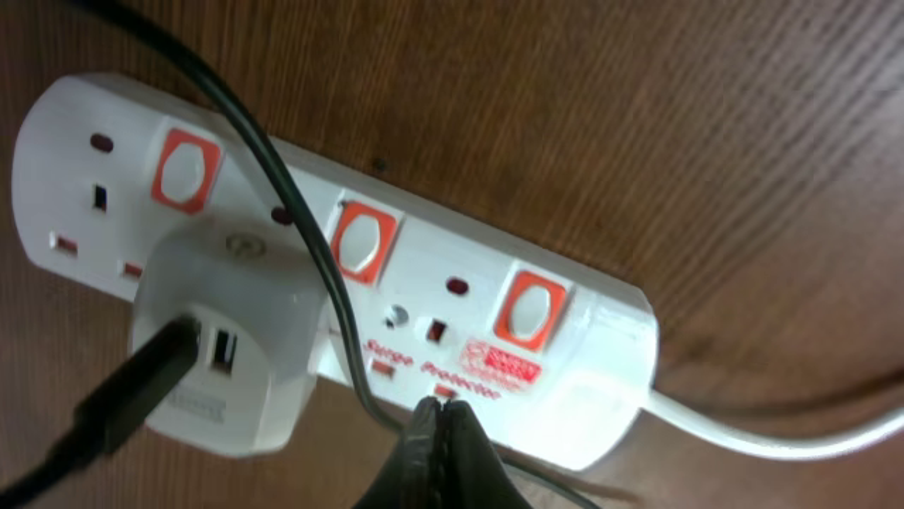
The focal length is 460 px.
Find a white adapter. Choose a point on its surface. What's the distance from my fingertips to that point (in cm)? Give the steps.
Where the fingertips would meet: at (446, 421), depth ≈ 9.5 cm
White adapter: at (228, 276), depth ≈ 10.7 cm
Forward = object depth − fingertip depth = 10.7 − 9.5 = 1.2 cm
Right of the fingertips ≈ -5.2 cm
Down from the fingertips ≈ -2.9 cm
Straight-line distance = √(forward² + right² + down²) = √(1.2² + (-5.2)² + (-2.9)²) = 6.1 cm
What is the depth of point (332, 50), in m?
0.14
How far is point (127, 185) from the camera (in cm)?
13.3
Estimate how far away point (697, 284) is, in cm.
15.3
